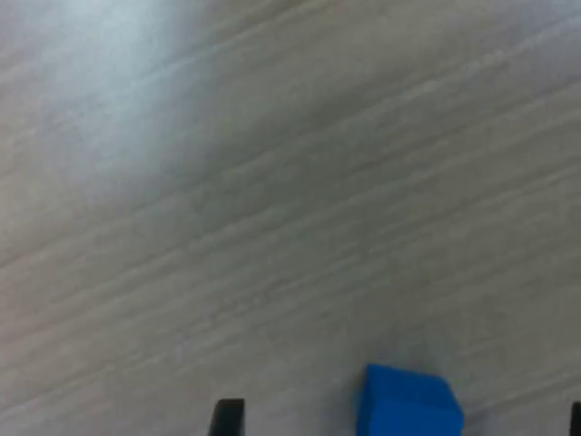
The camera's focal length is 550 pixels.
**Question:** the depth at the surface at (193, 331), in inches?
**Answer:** 7.3 in

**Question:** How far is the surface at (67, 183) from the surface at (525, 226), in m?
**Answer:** 0.146 m

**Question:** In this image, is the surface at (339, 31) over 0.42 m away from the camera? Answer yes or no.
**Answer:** no

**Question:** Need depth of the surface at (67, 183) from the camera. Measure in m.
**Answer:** 0.181 m

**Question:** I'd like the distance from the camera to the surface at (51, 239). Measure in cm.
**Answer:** 18.4 cm

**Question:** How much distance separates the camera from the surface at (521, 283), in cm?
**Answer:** 17.6 cm

